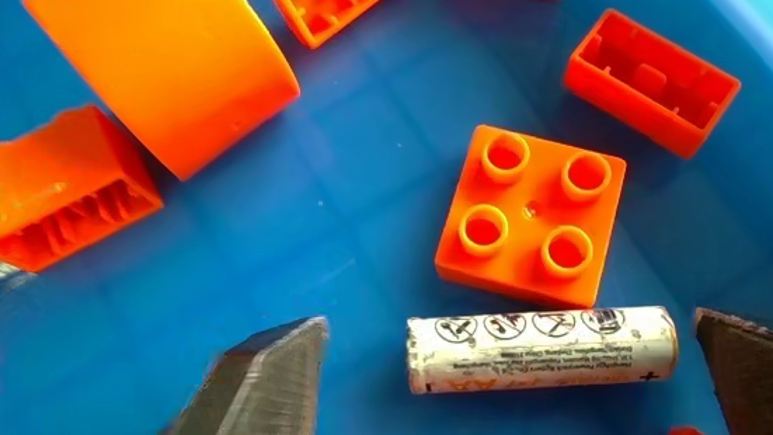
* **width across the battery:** 14 millimetres
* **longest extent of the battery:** 49 millimetres
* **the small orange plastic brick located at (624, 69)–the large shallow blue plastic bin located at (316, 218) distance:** 74 millimetres
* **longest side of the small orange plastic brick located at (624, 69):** 32 millimetres
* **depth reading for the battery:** 100 millimetres
